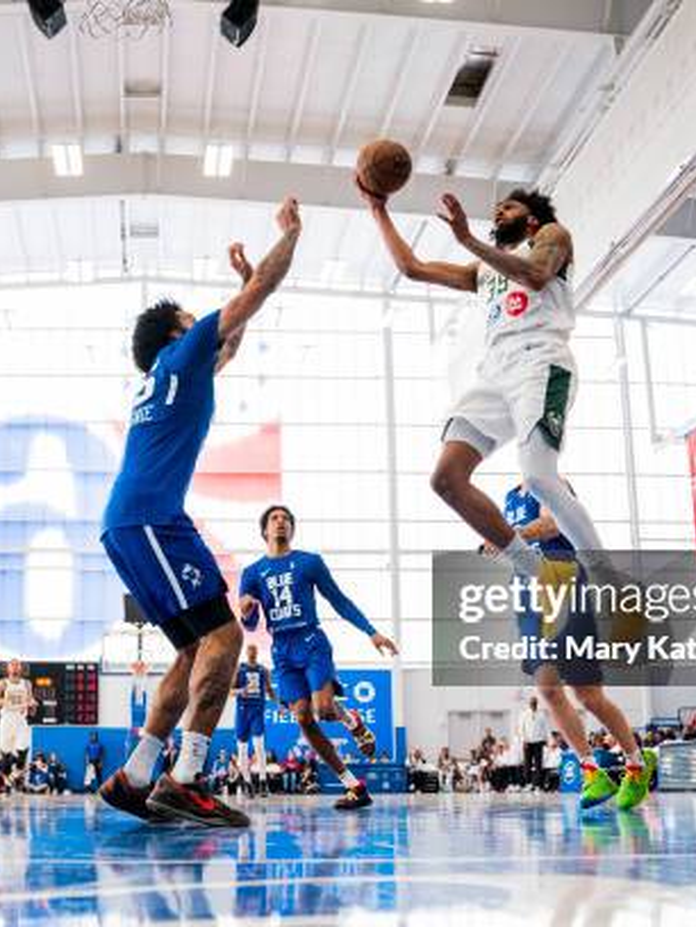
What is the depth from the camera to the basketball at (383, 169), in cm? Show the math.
Edge pixels: (384, 138), (384, 199)
Real size across the view ≈ 27.2 cm
Apparent size = 199 - 138 = 61 px
Focal length ≈ 1160 px
Distance from the camera = focal length · real size / apparent size = 1160 · 27.2 / 61 = 517.2 cm
